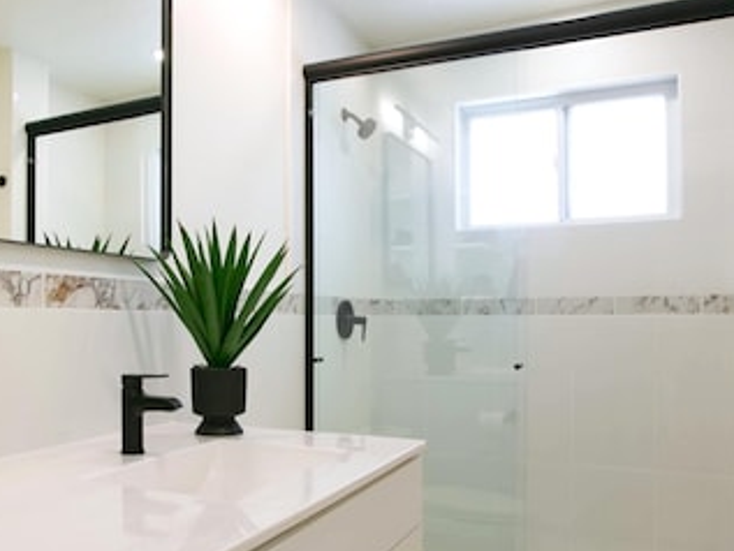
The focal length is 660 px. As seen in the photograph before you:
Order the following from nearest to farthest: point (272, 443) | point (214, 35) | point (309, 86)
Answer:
1. point (272, 443)
2. point (214, 35)
3. point (309, 86)

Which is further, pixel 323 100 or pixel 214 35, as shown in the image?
pixel 323 100

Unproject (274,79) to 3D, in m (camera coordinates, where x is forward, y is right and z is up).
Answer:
(2.28, -0.33, 0.66)

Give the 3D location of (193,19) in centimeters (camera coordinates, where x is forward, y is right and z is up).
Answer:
(181, -48, 69)

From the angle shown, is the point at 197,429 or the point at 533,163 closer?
the point at 197,429

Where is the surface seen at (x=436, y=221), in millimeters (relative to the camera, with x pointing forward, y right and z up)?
(2599, 248, 200)

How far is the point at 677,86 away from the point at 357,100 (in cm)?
115

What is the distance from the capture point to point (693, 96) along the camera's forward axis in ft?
8.50

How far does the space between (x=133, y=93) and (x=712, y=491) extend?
235 cm

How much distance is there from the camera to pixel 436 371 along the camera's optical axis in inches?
101

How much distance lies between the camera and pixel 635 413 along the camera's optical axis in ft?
8.43

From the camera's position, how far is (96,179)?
56.2 inches

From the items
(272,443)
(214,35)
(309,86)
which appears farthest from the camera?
(309,86)

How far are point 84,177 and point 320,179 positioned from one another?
4.03 feet

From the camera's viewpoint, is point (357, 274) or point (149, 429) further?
point (357, 274)

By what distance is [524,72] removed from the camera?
2.53 m

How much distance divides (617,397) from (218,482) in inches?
71.3

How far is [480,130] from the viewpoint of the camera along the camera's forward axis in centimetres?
259

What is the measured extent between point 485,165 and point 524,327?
63 cm

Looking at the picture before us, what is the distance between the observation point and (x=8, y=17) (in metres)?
1.23

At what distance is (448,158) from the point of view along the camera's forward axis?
2612 millimetres

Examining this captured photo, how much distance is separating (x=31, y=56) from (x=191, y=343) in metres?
0.78

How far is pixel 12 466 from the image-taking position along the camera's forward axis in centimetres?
111
